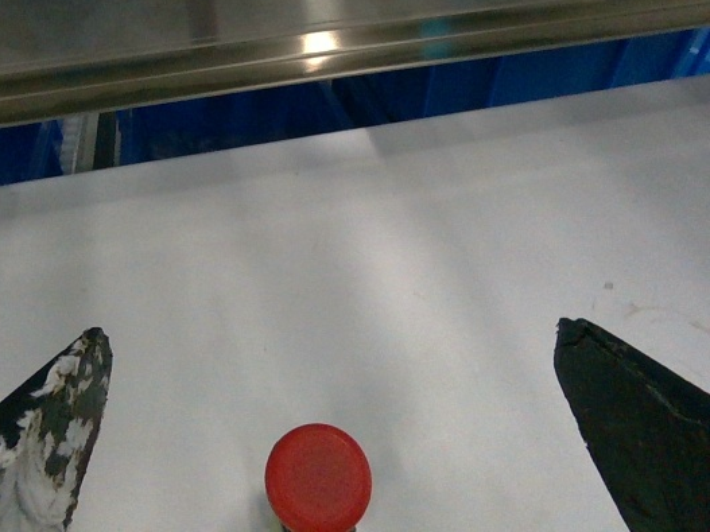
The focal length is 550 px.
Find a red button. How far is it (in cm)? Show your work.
Location: (319, 474)
Opposite edges: (266, 478), (371, 478)
Size in pixels = 371 - 266 = 105 px
Real size ≈ 3.6 cm
Distance from the camera = focal length · real size / size in pixels = 550 · 3.6 / 105 = 18.9 cm
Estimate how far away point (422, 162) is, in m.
0.395
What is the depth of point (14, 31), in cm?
27.0
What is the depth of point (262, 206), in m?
0.368
